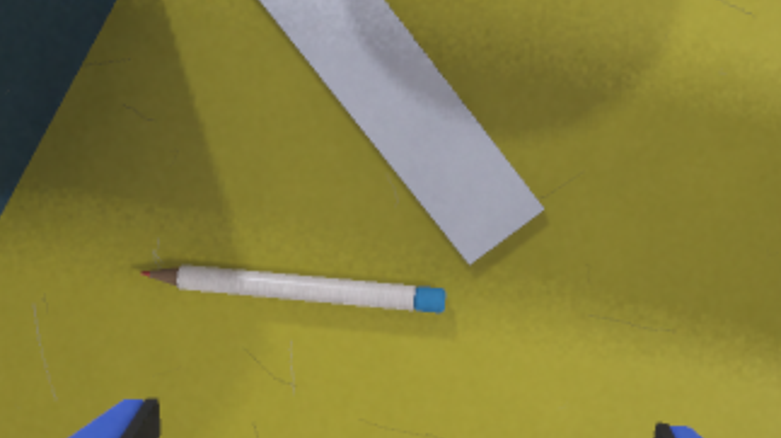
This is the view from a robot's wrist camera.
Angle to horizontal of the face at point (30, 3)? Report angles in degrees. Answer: 90
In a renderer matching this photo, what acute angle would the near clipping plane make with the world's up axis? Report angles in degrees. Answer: 77
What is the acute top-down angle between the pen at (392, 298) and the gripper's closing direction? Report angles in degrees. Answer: 1
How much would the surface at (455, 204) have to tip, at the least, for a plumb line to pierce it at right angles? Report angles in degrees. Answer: 0
